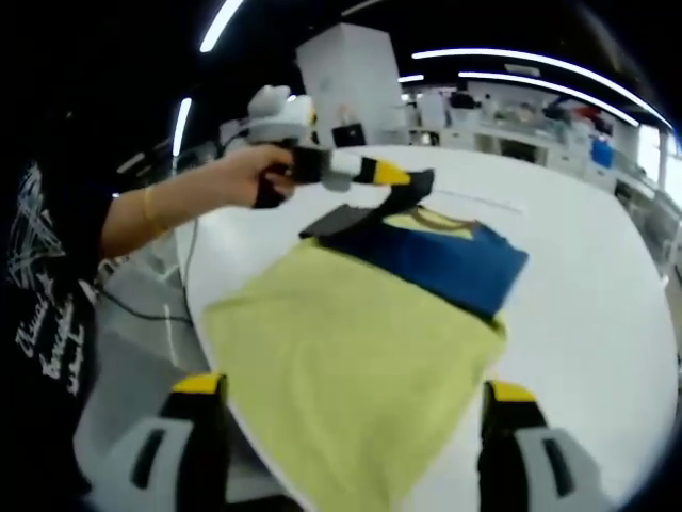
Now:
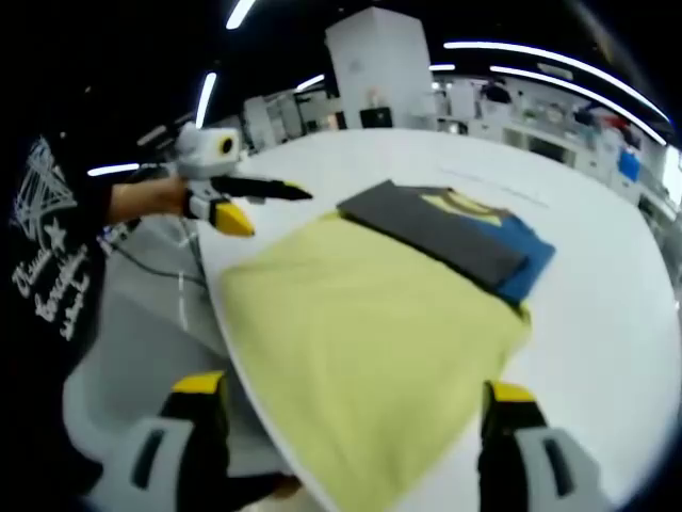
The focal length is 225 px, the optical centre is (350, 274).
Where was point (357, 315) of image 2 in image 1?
[335, 343]
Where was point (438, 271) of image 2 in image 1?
[412, 292]
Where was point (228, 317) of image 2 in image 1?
[216, 351]
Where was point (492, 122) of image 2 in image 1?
[463, 129]
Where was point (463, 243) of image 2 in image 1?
[434, 262]
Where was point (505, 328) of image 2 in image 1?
[480, 342]
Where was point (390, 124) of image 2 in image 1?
[363, 141]
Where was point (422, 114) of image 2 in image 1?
[393, 128]
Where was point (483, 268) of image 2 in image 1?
[455, 285]
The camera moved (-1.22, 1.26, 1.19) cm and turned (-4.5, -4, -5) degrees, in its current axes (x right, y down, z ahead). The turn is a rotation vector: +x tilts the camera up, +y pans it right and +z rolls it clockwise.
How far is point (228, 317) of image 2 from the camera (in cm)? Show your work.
Same point in image 1: (216, 351)
Lens distortion: too large to triangulate
Depth by eye ≈ 26.2 cm
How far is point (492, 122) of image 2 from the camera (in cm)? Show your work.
Same point in image 1: (463, 129)
Lens distortion: too large to triangulate
Depth by eye ≈ 149.1 cm
